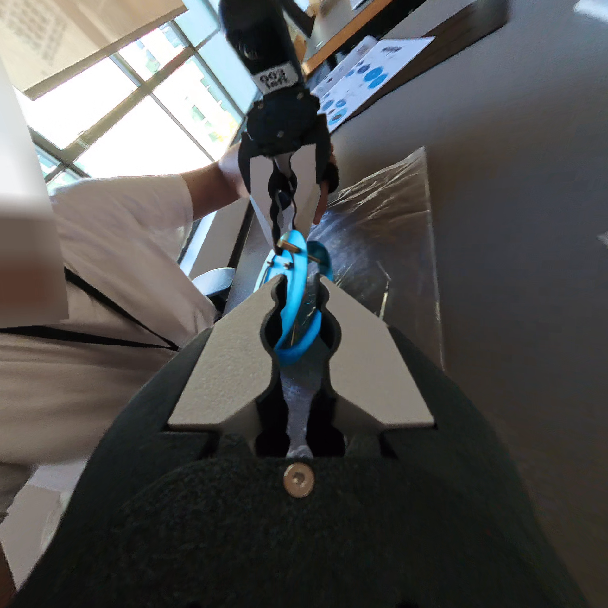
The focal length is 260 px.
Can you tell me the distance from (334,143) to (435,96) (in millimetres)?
154

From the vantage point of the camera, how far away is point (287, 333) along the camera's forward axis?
0.186 metres

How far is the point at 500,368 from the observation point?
0.140 meters

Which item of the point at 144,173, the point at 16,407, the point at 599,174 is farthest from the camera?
the point at 144,173

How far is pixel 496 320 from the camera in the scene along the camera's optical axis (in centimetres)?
15.3

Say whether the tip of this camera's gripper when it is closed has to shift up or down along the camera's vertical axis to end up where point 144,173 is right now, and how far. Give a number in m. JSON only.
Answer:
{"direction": "up", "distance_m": 1.042}

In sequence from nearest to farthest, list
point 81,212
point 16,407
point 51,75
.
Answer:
point 16,407 < point 81,212 < point 51,75

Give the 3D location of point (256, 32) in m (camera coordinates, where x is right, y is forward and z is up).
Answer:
(-0.034, 0.185, 0.197)

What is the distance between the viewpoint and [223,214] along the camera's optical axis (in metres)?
2.302

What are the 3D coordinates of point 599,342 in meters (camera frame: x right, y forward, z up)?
(0.142, 0.123, -0.018)

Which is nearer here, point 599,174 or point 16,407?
point 599,174

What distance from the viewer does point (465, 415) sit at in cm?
6.5

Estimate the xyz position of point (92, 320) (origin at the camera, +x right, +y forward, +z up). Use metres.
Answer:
(-0.305, 0.369, -0.024)

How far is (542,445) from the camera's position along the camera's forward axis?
0.116m

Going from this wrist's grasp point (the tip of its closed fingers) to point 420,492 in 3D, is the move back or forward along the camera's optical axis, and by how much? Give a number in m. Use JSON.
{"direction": "back", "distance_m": 0.104}

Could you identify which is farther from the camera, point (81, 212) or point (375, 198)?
point (81, 212)

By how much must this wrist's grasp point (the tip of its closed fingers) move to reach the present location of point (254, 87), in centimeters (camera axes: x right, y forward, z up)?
(-73.2, 364.2, 320.4)

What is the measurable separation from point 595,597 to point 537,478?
0.035 metres

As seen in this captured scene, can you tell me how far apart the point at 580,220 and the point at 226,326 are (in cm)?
21.1

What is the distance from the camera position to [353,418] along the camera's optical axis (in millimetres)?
68

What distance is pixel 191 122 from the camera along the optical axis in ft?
8.699

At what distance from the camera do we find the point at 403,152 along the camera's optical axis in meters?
0.294

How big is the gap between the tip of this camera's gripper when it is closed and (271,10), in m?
0.187

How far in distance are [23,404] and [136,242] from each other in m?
0.279

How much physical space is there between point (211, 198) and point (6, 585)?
548mm

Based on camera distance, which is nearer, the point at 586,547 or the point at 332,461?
the point at 332,461
